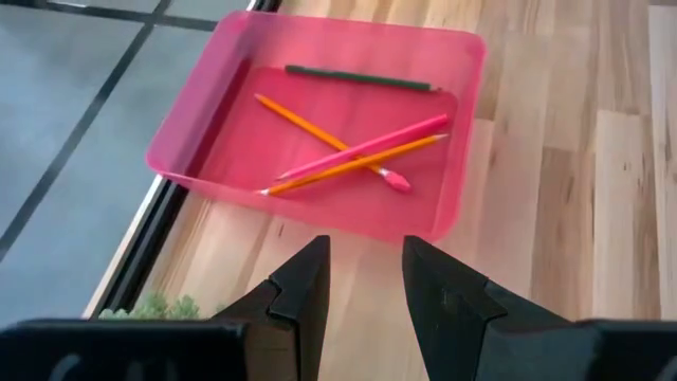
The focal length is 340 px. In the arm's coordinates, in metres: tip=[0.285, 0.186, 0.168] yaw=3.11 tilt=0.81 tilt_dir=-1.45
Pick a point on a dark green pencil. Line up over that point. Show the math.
Dark green pencil: at (413, 85)
Spot straight below the gripper: (390, 315)
Offset right in the image ≈ 0.037 m
Offset up in the image ≈ 0.223 m
Image right, in the arm's axes = (cos(yaw), sin(yaw)) = (cos(3.11), sin(3.11)) = (-1.000, 0.032)
Image up, in the arm's axes = (-sin(yaw), cos(yaw)) = (-0.032, -1.000)
Move = offset right * image right + offset up * image up = 0.037 * (-1.000, 0.032) + 0.223 * (-0.032, -1.000) = (-0.044, -0.222) m
Goal = tip + move = (0.285, 0.186) + (-0.044, -0.222) = (0.241, -0.036) m
Distance to move = sqrt((-0.044)^2 + (-0.222)^2) = 0.226 m
Lined up before moving (within 0.02 m)? 0.226 >= 0.02, so no
